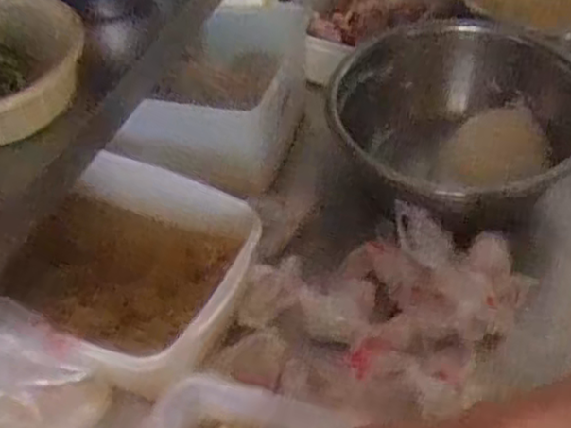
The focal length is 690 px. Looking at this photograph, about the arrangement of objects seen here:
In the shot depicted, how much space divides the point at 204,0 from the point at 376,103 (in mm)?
257

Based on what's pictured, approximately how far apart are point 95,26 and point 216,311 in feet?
1.087

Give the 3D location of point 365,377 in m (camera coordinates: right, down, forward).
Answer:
(0.077, 0.157, 0.654)

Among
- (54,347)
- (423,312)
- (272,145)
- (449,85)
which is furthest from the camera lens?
(449,85)

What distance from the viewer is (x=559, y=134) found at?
829 mm

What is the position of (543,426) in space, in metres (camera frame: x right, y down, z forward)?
(0.167, 0.138, 0.434)

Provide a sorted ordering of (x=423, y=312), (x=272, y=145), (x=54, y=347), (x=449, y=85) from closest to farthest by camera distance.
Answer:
(x=54, y=347), (x=423, y=312), (x=272, y=145), (x=449, y=85)

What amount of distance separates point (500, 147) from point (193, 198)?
378 mm

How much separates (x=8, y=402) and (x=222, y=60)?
1.886 ft

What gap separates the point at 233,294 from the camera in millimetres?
689

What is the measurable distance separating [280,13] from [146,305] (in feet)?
1.378

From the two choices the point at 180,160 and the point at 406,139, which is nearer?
the point at 180,160

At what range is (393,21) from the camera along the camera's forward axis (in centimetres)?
104.9

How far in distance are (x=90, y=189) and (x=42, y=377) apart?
0.275 meters

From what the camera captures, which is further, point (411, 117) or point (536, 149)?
point (411, 117)

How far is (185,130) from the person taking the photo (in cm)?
82.5

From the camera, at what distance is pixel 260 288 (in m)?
0.724

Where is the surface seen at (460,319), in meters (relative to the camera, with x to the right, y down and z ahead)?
(0.178, 0.107, 0.689)

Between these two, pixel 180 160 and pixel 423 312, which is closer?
pixel 423 312

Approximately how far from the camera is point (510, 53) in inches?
34.90

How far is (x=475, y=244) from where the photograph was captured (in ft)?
2.442

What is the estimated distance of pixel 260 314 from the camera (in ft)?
2.387

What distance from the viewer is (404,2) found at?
3.419 ft
